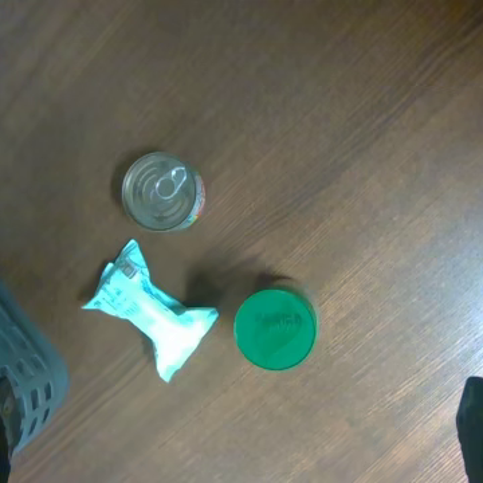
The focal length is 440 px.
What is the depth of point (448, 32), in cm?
39.5
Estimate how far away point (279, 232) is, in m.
0.428
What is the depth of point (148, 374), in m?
0.457
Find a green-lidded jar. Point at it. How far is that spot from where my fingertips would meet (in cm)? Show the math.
Where the fingertips would meet: pixel (239, 400), depth ≈ 9.5 cm
Green-lidded jar: pixel (278, 315), depth ≈ 34.6 cm
Ahead = object depth − fingertip depth = 34.6 − 9.5 = 25.1 cm
Right of the fingertips ≈ 3.0 cm
Down from the fingertips ≈ 2.5 cm
Total distance = √(ahead² + right² + down²) = √(25.1² + 3.0² + 2.5²) = 25.4 cm
